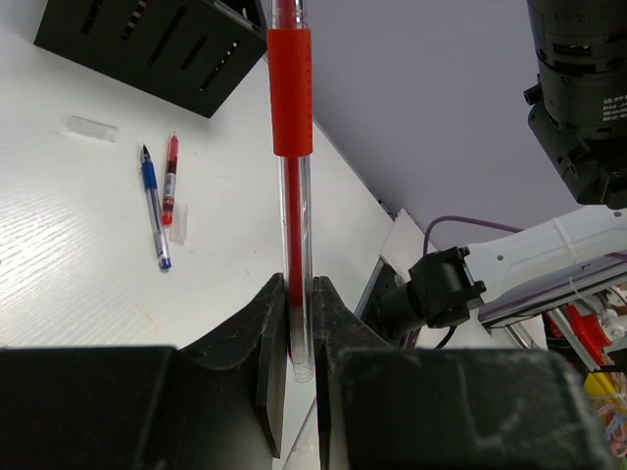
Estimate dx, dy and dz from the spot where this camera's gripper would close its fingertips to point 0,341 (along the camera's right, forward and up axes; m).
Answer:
(-0.192, 0.088, -0.047)

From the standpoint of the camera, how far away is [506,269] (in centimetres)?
42.6

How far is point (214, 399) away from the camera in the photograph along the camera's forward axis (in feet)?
0.162

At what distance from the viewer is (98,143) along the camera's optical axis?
0.353m

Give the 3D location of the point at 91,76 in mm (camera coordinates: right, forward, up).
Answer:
(-227, 382, 165)

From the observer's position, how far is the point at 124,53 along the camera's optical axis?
381mm

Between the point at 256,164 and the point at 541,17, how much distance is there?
0.400m

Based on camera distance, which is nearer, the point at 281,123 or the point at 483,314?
the point at 281,123

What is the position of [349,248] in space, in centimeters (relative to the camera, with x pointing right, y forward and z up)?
(4.9, 57.1, -1.1)

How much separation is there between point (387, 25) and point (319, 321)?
66.5cm

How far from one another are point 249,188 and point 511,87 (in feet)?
1.479

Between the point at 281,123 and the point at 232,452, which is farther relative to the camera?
the point at 281,123

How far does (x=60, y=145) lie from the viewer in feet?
1.068

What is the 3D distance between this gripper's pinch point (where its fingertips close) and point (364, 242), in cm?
47.1

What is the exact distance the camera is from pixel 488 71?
60.6 centimetres

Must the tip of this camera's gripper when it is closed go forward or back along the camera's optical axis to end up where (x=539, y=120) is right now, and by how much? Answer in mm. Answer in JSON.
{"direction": "forward", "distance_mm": 88}

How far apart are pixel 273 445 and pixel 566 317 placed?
1.440m

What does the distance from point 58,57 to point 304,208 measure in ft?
1.292

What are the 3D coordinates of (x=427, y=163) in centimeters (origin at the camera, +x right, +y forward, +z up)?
(20.7, 71.2, 14.4)

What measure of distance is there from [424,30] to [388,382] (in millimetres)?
699

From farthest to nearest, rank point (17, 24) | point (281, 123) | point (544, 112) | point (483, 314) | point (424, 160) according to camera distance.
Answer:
point (483, 314), point (424, 160), point (17, 24), point (544, 112), point (281, 123)

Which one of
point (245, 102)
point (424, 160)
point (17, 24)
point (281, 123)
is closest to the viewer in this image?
point (281, 123)

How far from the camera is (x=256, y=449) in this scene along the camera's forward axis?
78 millimetres

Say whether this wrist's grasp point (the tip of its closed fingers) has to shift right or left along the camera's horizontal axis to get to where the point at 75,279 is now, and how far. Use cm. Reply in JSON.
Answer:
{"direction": "left", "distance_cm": 17.5}

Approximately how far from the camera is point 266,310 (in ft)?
0.342

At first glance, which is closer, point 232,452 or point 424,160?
point 232,452

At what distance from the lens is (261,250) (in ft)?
1.438
